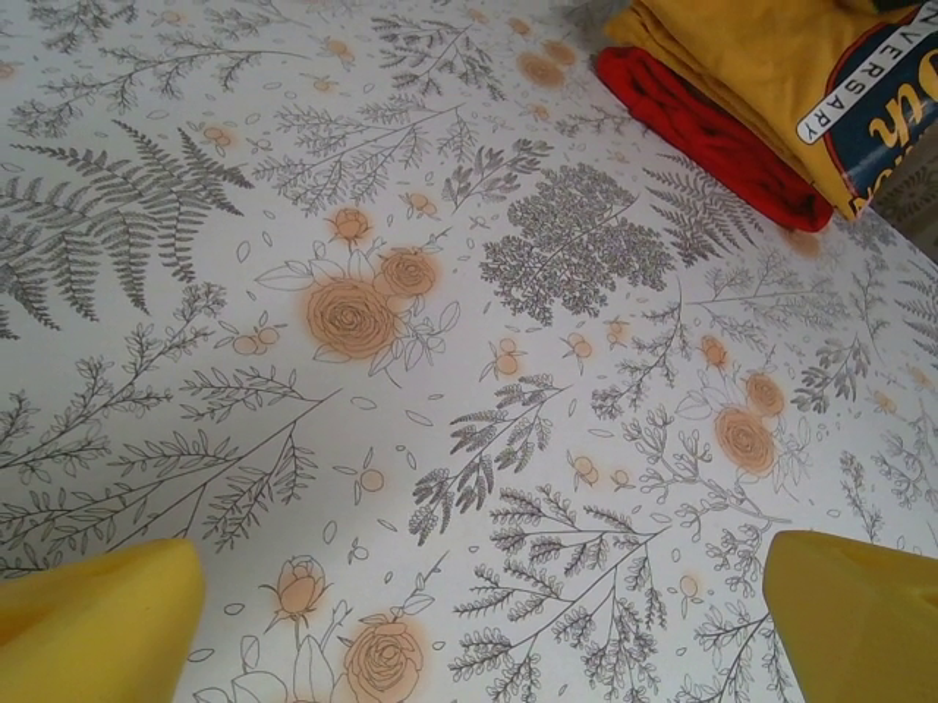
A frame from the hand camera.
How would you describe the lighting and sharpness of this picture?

The light is soft and rather dim, and the picture is a little grainy but clear enough to make out the printed pattern.

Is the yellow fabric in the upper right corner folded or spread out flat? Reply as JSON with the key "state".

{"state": "folded"}

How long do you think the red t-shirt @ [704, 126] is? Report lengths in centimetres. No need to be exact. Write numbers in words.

Twenty-two centimetres

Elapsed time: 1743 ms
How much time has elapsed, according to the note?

1743 ms

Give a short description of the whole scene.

A pale surface printed with dark fern-like sprigs and peach-coloured roses fills most of the view. Some cloth in yellow and red lies at the upper right, with a dark blue printed design on the yellow. Two yellow gripper fingers reach in from the lower corners.

